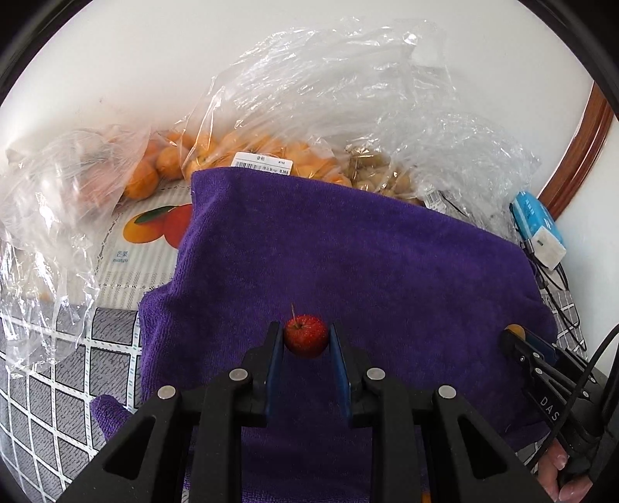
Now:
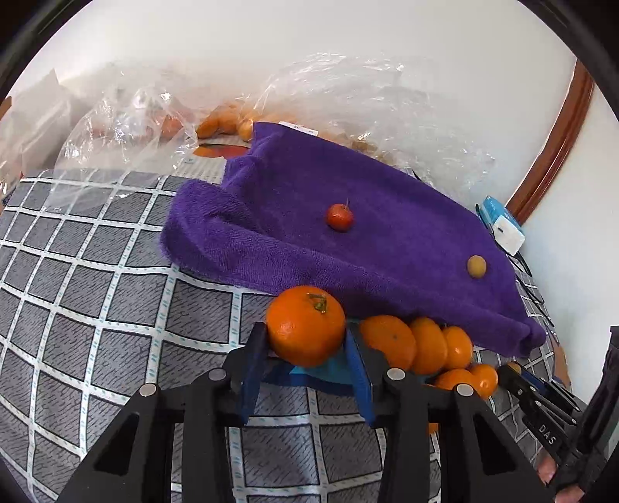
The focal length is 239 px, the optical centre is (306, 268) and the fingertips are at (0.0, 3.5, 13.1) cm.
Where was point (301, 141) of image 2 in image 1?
[264, 190]
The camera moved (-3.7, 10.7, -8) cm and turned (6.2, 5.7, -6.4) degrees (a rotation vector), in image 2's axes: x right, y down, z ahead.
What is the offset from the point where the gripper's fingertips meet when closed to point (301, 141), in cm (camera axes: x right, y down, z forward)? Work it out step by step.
In image 1: (264, 190)
Lens distortion: too large to triangulate
Depth by eye ≈ 25.6 cm
Right of the camera ≈ -0.6 cm
Down from the camera ≈ -15.3 cm
Offset = (right, down, depth) − fingertips = (-0.6, -15.3, 25.6) − (0.0, 3.5, 13.1) = (-0.6, -18.8, 12.5) cm
If I closed now, would that point be between the fingertips? no
